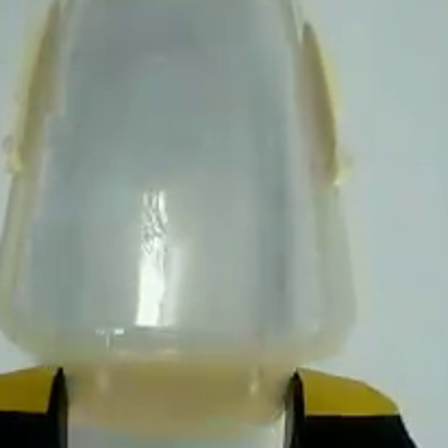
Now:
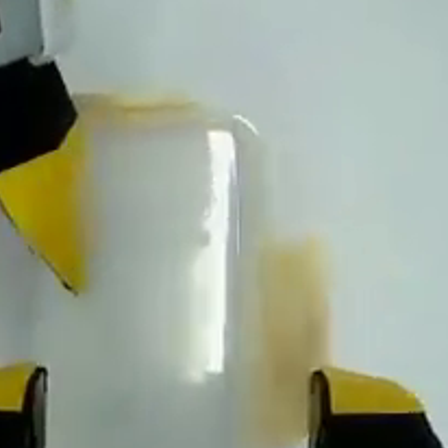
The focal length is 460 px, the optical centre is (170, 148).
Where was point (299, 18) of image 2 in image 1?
out of view
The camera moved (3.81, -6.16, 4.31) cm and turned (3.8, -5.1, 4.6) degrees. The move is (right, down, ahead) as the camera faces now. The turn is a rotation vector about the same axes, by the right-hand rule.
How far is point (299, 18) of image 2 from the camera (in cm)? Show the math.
In image 1: out of view, so can't triangulate
Depth: about 29.7 cm
